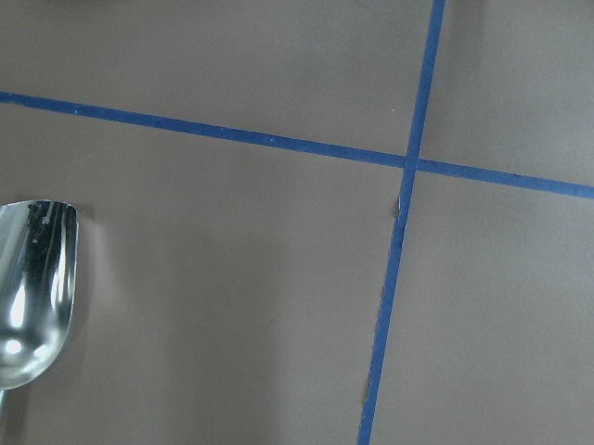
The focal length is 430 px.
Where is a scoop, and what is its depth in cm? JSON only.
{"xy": [38, 229], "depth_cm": 35.5}
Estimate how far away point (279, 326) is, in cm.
36.3
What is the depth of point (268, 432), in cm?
36.2
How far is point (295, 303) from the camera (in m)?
0.363
